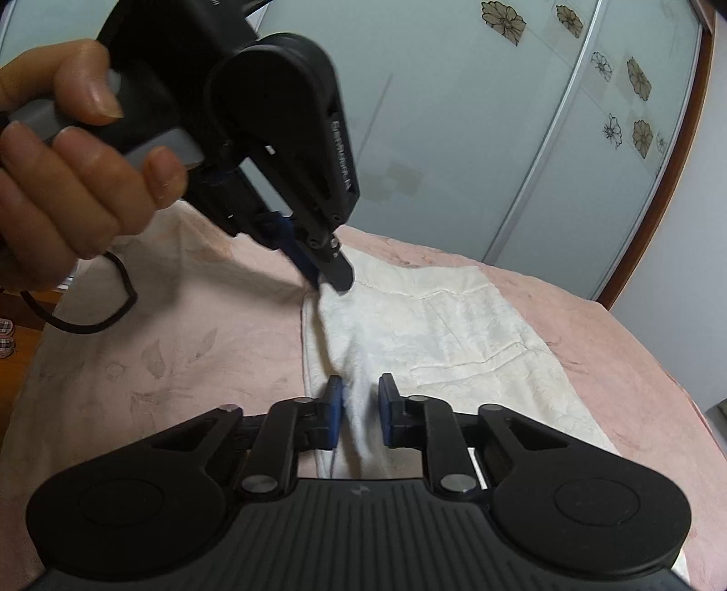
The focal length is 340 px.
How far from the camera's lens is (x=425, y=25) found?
1.629 feet

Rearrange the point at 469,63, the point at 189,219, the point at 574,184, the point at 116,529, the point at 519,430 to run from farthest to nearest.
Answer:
the point at 574,184 → the point at 469,63 → the point at 189,219 → the point at 519,430 → the point at 116,529

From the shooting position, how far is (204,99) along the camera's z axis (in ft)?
0.31

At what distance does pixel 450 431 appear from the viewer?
7.6 cm

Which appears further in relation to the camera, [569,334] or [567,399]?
[569,334]

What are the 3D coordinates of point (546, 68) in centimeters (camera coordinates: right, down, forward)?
(45.9, -58.6, 59.9)

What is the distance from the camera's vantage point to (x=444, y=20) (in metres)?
0.49

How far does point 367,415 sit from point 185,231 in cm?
19.4

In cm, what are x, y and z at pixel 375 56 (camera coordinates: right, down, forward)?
(2.5, -47.2, 52.2)

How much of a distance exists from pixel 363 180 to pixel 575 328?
0.49 meters

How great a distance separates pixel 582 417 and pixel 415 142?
24.49 inches

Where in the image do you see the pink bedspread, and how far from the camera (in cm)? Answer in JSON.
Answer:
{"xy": [159, 363], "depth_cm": 14.2}

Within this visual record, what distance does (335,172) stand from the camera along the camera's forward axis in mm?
122

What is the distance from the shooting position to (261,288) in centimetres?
21.7

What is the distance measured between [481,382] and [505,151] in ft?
2.42

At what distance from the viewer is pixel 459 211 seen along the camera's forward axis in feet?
2.59

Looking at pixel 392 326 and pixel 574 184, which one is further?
pixel 574 184

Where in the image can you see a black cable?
[89,329]

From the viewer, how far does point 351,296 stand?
0.23 meters
